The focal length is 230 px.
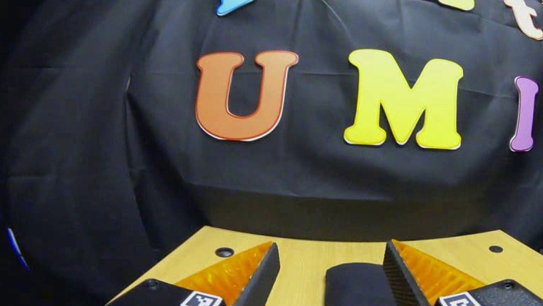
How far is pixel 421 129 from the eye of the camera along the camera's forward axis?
50.5 centimetres

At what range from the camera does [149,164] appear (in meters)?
0.712

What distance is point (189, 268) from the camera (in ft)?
1.676

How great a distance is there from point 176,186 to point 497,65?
3.677ft

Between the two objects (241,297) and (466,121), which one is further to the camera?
(466,121)

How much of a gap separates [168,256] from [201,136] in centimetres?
40.3

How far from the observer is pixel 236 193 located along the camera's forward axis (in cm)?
63.8

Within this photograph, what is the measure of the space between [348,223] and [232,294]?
0.588m

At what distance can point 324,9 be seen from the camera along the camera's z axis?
0.550 metres

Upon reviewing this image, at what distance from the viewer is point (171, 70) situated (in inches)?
26.13

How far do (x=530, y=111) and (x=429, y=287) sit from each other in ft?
2.728

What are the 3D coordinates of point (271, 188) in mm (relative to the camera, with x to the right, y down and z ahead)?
(-1, 107, 610)

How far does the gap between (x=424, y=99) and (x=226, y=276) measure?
0.627 meters

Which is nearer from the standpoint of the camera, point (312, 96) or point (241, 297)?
point (241, 297)

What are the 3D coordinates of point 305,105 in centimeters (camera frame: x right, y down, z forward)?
(8.4, -13.9, 57.4)

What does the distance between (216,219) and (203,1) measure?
34.14 inches

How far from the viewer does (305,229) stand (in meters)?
0.630

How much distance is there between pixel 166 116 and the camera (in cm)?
67.0

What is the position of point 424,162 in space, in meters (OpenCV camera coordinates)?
(0.405, 0.030, 0.510)

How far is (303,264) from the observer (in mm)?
539

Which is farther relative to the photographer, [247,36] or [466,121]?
[247,36]
